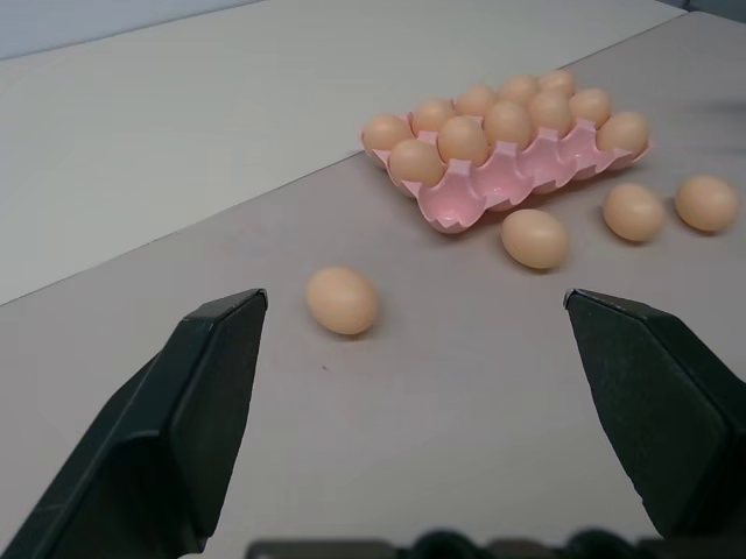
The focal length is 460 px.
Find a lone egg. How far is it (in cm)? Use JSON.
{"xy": [343, 301], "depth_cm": 26.5}
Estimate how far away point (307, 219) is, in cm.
35.9
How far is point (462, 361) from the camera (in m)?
0.267
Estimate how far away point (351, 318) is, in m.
0.266
